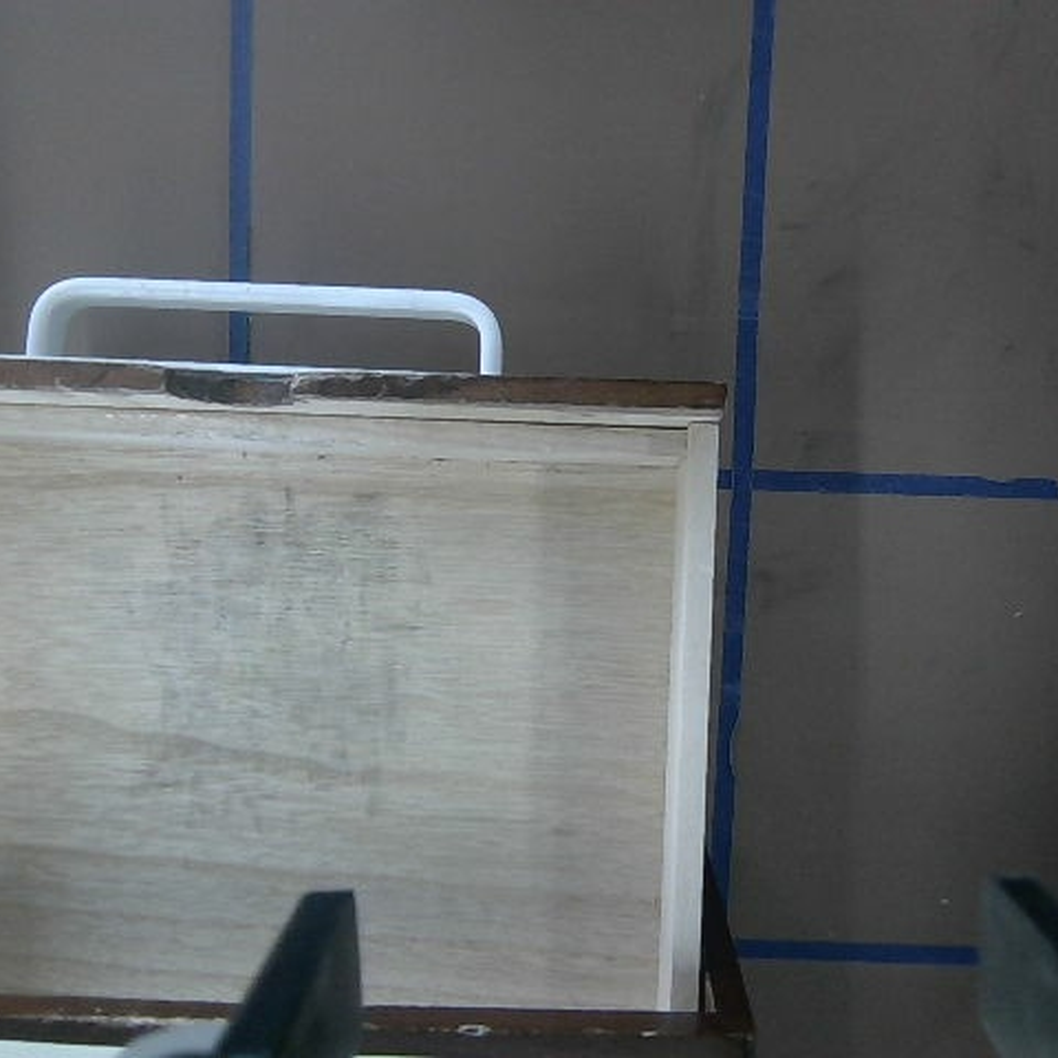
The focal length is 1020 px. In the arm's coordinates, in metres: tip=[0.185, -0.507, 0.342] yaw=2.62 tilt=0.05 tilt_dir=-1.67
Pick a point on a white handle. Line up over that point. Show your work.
White handle: at (65, 298)
Going straight down, the gripper lands at: (633, 656)
Gap right in the picture ≈ -0.194 m
Gap up in the picture ≈ 0.131 m
Picture right, in the arm's axes = (cos(yaw), sin(yaw)) = (cos(2.62), sin(2.62)) = (-0.867, 0.498)
Picture up, in the arm's axes = (-sin(yaw), cos(yaw)) = (-0.498, -0.867)
Move = gap right × picture right + gap up × picture up = -0.194 × (-0.867, 0.498) + 0.131 × (-0.498, -0.867) = (0.103, -0.210) m
New position = tip + move = (0.185, -0.507) + (0.103, -0.210) = (0.288, -0.717) m
Distance to move = √(0.103² + (-0.210)²) = 0.234 m
Already lined up (within 0.02 m)? 0.234 ≥ 0.02, so no
